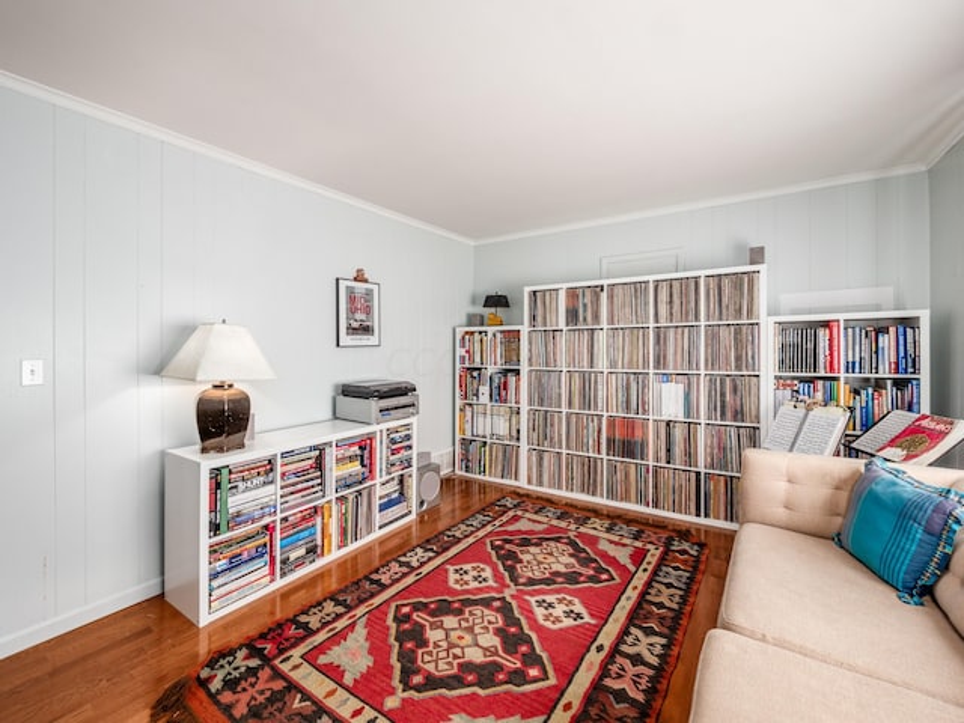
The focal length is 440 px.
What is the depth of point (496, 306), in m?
4.336
